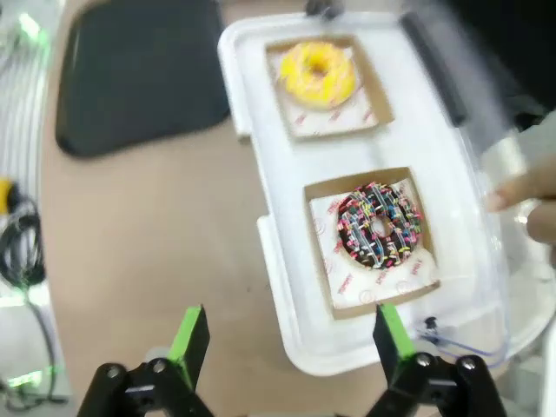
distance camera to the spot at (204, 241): 31.3 centimeters
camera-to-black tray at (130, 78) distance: 35.1 centimeters
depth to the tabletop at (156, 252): 31.4 centimeters
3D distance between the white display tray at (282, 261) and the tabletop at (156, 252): 13.2 centimeters
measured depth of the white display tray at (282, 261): 29.3 centimeters
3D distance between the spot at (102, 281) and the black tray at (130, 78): 25.2 centimeters
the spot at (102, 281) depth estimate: 31.1 centimeters
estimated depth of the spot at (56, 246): 32.1 centimeters
